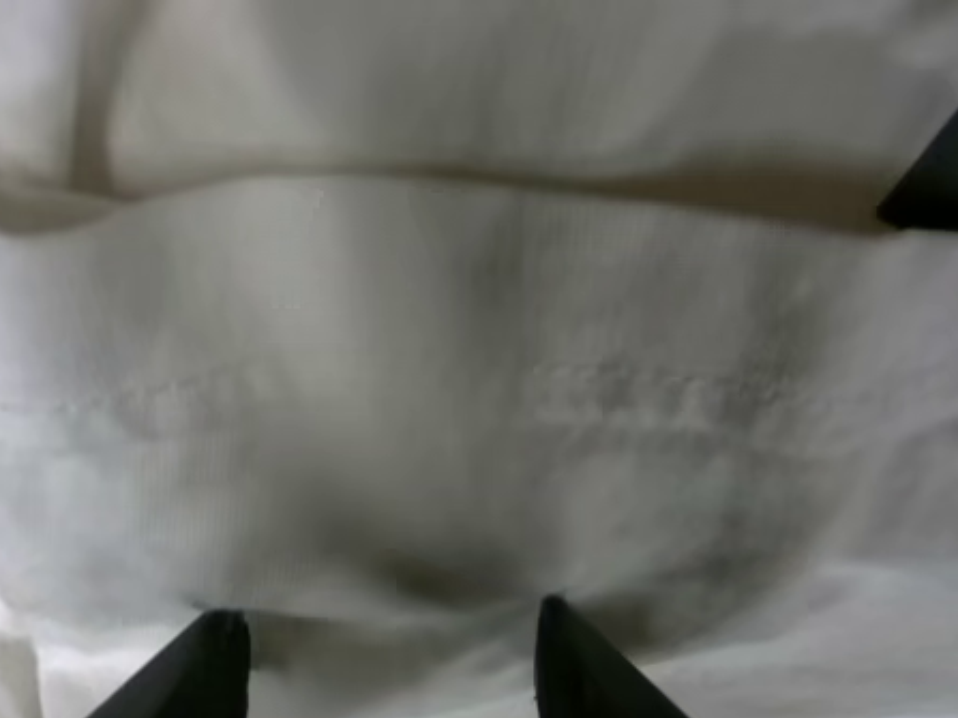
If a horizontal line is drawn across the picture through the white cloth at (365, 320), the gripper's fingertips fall below it.
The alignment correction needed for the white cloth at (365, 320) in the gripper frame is 0.3 centimeters left and 4.4 centimeters up.
